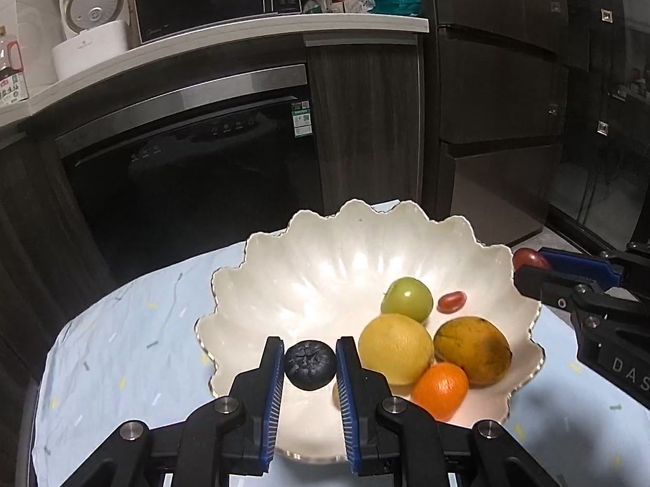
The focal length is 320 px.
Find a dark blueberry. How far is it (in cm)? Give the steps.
Pixel: (311, 363)
Edge pixels: (310, 339), (310, 391)
Size in the image = 391 − 339 = 52 px
Real size ≈ 2.0 cm
Depth = focal length × real size / size in the image = 320 × 2.0 / 52 = 12.3 cm
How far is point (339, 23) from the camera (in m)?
0.540
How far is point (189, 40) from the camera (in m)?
0.466
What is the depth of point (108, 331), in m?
0.323
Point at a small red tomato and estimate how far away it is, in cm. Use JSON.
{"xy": [453, 300], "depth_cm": 28.4}
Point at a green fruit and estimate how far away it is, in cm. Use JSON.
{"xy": [405, 298], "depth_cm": 25.7}
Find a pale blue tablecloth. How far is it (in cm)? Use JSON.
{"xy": [133, 343], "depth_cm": 30.7}
